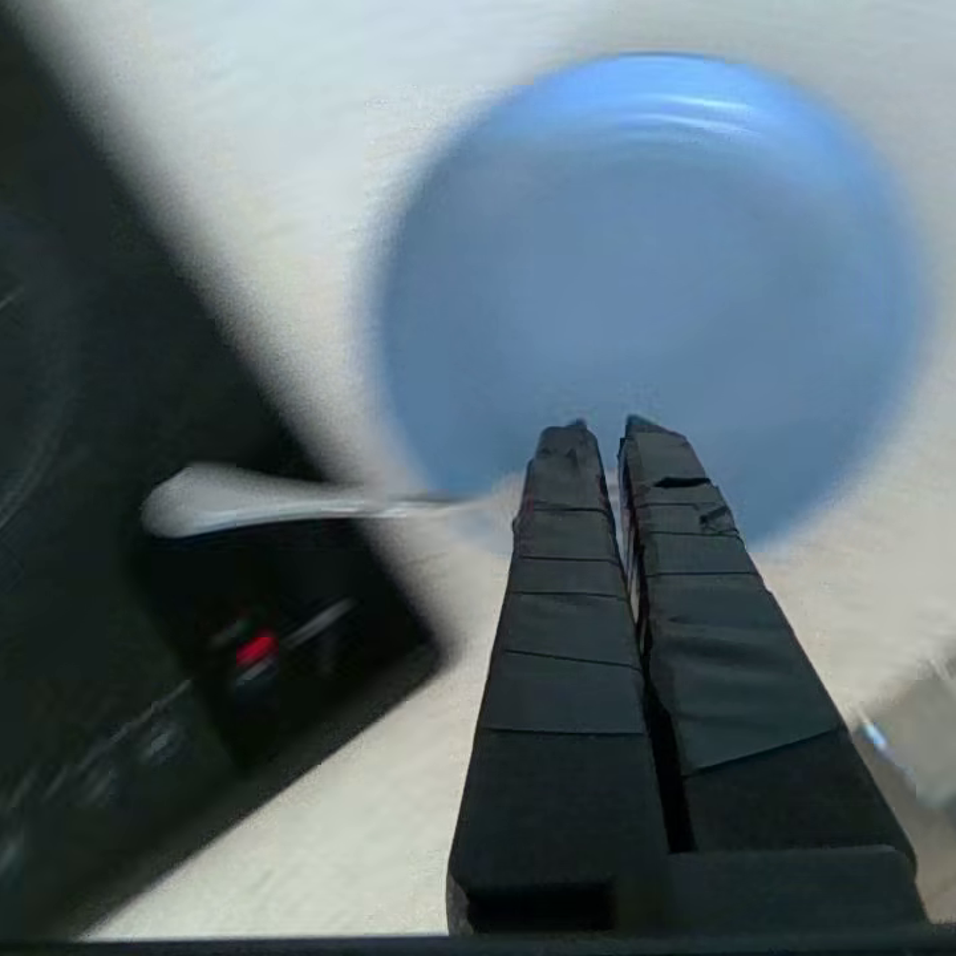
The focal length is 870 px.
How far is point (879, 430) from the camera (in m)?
0.29
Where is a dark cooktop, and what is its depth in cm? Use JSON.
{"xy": [5, 688], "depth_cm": 35.3}
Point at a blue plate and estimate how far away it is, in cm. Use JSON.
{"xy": [648, 256], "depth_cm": 34.8}
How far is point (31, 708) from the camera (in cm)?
34.9
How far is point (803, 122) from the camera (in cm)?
33.0
